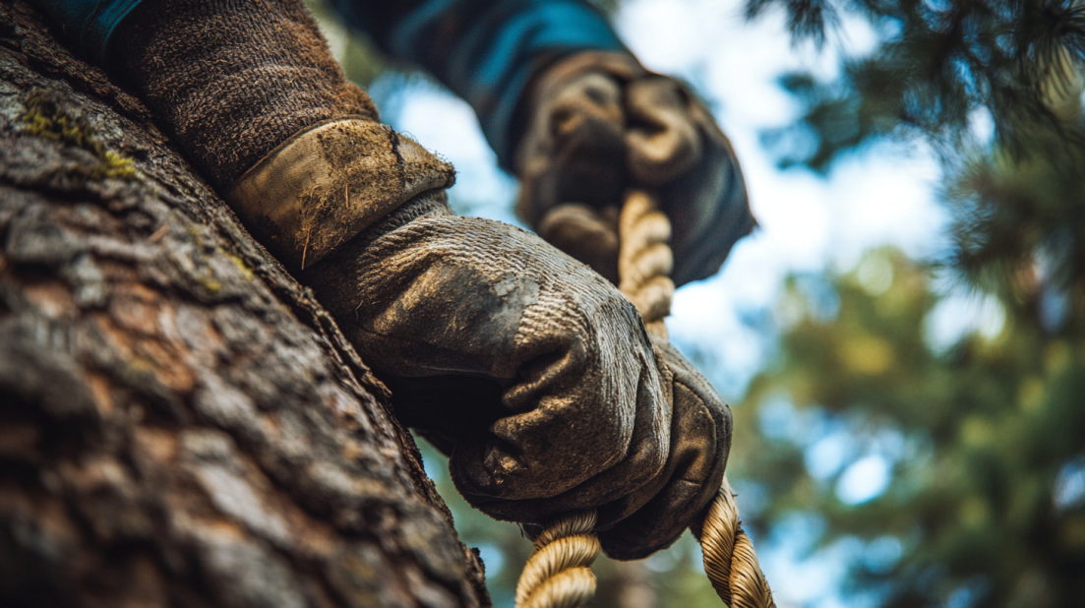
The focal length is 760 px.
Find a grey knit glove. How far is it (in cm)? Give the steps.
Location: (530, 377)
Edges: (348, 243), (703, 507)
Span in the image = √((703 - 348)² + (507 - 243)²) = 442 px
True span ≈ 13.5 cm
Depth = focal length × true span / span in the image = 760 × 13.5 / 442 = 23.2 cm
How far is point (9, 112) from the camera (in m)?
0.192
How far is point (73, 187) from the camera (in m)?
0.179
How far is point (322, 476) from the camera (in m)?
0.168
